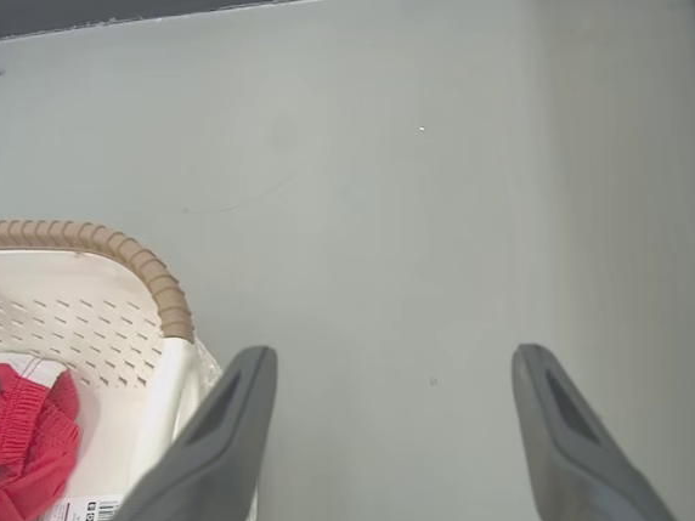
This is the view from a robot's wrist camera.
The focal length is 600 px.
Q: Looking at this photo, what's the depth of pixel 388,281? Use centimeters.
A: 39.5 centimeters
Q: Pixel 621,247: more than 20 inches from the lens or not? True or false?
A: False
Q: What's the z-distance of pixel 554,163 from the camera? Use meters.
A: 0.410 meters
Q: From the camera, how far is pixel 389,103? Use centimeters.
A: 47.5 centimeters
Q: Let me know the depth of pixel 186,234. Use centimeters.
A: 45.6 centimeters
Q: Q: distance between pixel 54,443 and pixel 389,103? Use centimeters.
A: 33.2 centimeters
